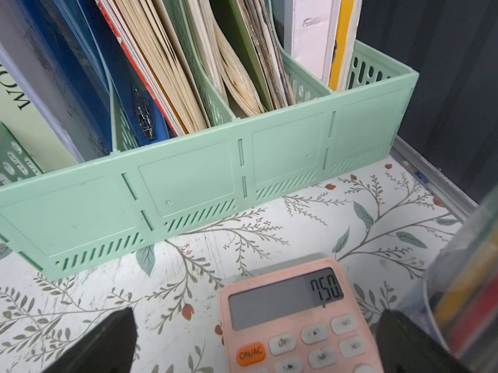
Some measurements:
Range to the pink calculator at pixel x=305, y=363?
I'd estimate 157 mm.
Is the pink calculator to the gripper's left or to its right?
For the pink calculator, it's right.
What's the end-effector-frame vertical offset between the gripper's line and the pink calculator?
Go 76 mm down.
